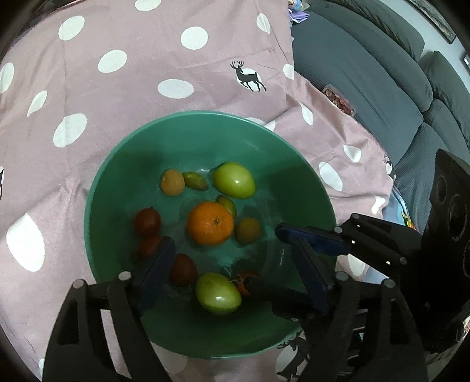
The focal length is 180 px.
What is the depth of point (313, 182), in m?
0.171
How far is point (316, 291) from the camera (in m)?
0.069
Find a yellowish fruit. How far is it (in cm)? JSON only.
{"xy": [172, 183], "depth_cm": 18.2}
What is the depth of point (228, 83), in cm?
35.3
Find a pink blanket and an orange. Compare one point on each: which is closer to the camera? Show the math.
Pink blanket: at (216, 64), depth: about 35.4 cm
Orange: at (209, 226), depth: about 15.5 cm
Comparison: 15.5 < 35.4
Closer to the camera: orange
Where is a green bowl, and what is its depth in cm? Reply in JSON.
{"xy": [191, 141], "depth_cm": 18.0}
